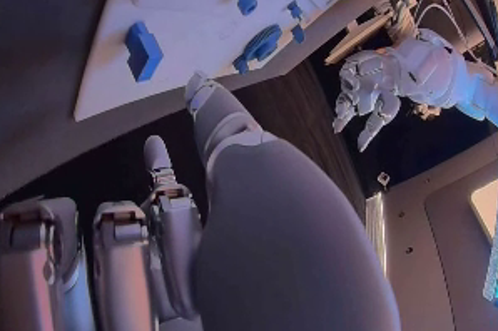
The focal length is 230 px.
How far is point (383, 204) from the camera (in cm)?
235.3
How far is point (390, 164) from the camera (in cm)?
241.2
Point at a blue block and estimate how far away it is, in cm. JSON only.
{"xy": [146, 54], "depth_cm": 12.3}
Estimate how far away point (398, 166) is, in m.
2.349
